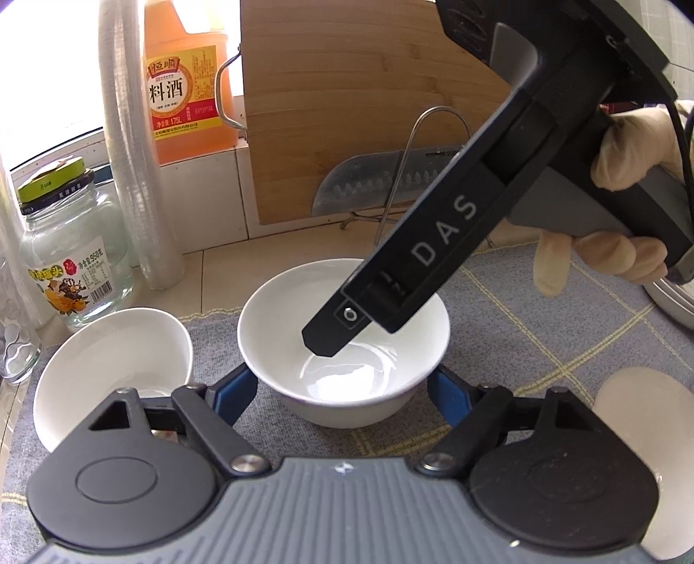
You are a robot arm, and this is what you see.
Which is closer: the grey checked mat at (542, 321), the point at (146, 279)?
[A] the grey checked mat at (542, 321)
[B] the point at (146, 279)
A
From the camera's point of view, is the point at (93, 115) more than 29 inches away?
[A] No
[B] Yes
A
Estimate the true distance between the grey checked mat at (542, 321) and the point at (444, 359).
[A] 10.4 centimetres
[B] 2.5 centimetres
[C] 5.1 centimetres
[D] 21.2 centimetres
A
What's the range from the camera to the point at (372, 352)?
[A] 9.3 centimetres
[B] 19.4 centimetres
B
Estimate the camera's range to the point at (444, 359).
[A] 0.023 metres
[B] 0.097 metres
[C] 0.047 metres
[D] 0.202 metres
D
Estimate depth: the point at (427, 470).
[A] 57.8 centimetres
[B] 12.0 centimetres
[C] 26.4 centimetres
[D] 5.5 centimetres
D
